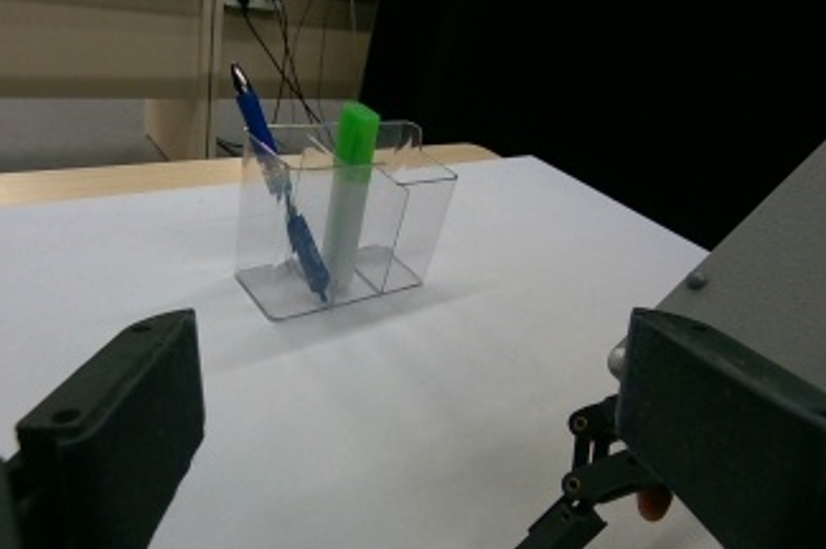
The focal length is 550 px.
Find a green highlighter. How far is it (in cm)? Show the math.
Location: (359, 120)
Opposite edges: (333, 277), (362, 104)
Size in the image = sqrt((362 - 333)^2 + (277 - 104)^2) = 175 px
True size ≈ 10.3 cm
Distance = focal length * true size / size in the image = 550 * 10.3 / 175 = 32.4 cm
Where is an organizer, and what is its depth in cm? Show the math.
Location: (390, 268)
Opposite edges: (241, 223), (444, 218)
Size in the image = sqrt((444 - 241)^2 + (223 - 218)^2) = 203 px
True size ≈ 13.2 cm
Distance = focal length * true size / size in the image = 550 * 13.2 / 203 = 35.8 cm
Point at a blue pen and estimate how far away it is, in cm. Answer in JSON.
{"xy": [275, 179], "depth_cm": 29.9}
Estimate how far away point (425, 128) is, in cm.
147.2
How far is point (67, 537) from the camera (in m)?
0.065
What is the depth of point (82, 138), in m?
2.111
